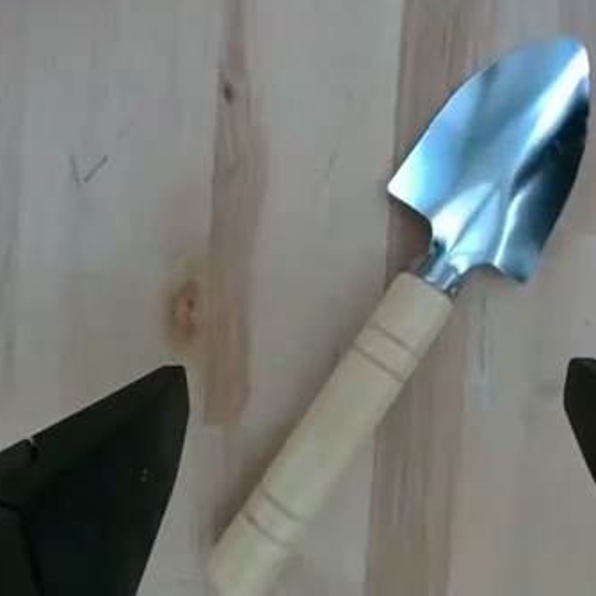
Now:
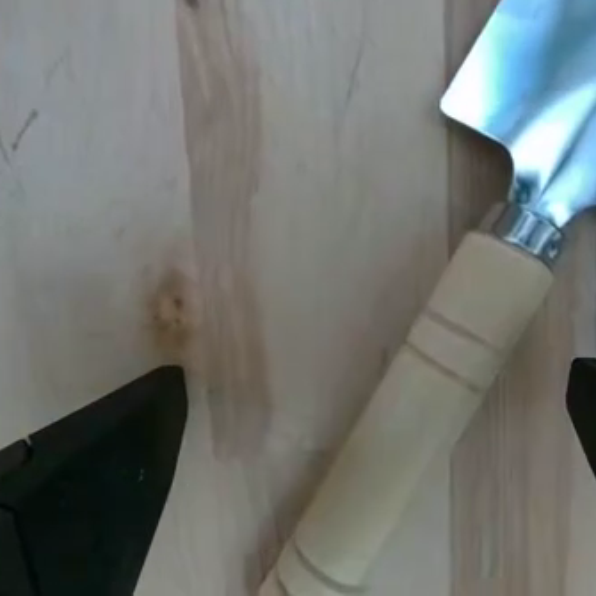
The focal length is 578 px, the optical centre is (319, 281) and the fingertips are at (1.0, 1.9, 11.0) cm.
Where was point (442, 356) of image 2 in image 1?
[378, 355]
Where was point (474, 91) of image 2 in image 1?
[410, 179]
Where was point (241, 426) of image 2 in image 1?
[226, 400]
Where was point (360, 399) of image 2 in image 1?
[316, 384]
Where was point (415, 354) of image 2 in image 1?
[359, 353]
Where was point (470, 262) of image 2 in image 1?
[400, 292]
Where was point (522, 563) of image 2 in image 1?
[421, 518]
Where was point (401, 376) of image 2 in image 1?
[347, 367]
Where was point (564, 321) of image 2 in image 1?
[460, 340]
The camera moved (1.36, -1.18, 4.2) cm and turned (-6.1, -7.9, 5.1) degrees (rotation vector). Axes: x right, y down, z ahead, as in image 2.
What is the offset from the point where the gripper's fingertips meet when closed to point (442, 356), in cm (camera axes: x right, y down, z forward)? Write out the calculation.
Same point in image 1: (378, 355)
Lens distortion: small
Corrected for the turn = (378, 355) rotated by (6.1, 7.9, -5.1) degrees = (463, 285)
Disparity in y = 285 - 356 = -71 px
Pixels from centre = 285 - 281 = 4 px
Depth = (focal length * move down - pixels from centre * move ahead) / disparity = (578 * (-1.18) - 4 * 4.2) / (-71) = (-682.04 - 16.8) / (-71) = -698.84 / (-71) = 9.8 cm
Right of the camera = (x - centre x) * depth / focal length = (442 - 319) * 9.8 / 578 = 2.1 cm
Down from the camera = (y - centre y) * depth / focal length = (356 - 281) * 9.8 / 578 = 1.3 cm
From the fingertips = (right, down, depth) - fingertips = (2.1, 1.3, 9.8) - (1.0, 1.9, 11.0) = (1.1, -0.6, -1.2) cm
Would the fingertips close on that exact spot? yes
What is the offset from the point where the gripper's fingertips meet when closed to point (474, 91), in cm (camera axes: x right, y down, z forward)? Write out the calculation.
Same point in image 1: (410, 179)
Lens distortion: small, but there's too little parallax to triangulate reliably
Depth ~ 9.9 cm
Right of the camera = (x - centre x) * depth / focal length = (474 - 319) * 9.9 / 578 = 2.7 cm
Down from the camera = (y - centre y) * depth / focal length = (91 - 281) * 9.9 / 578 = -3.3 cm
From the fingertips = (right, down, depth) - fingertips = (2.7, -3.3, 9.9) - (1.0, 1.9, 11.0) = (1.7, -5.2, -1.1) cm
Would the fingertips close on that exact spot? no
